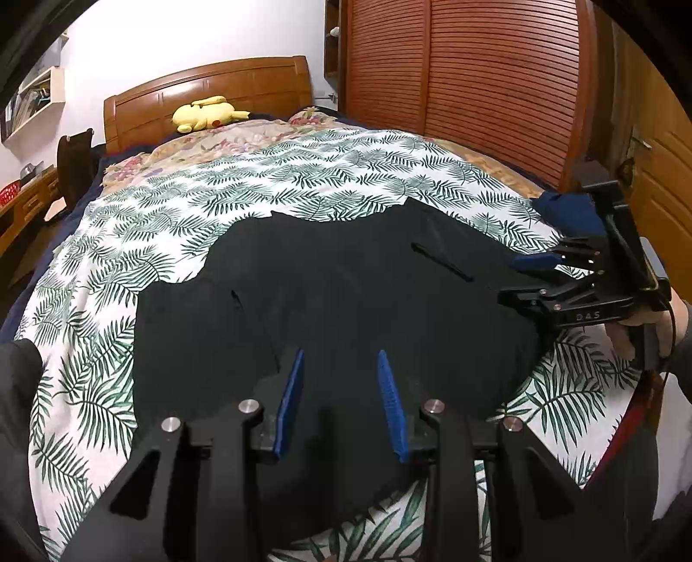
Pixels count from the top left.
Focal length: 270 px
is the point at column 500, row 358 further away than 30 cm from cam no
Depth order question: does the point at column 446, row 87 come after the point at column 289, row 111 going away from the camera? no
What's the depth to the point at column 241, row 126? Maybe 117.5 cm.
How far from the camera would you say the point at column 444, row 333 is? Roughly 22.3 cm from the viewpoint.
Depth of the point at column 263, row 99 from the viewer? Around 138.3 cm.
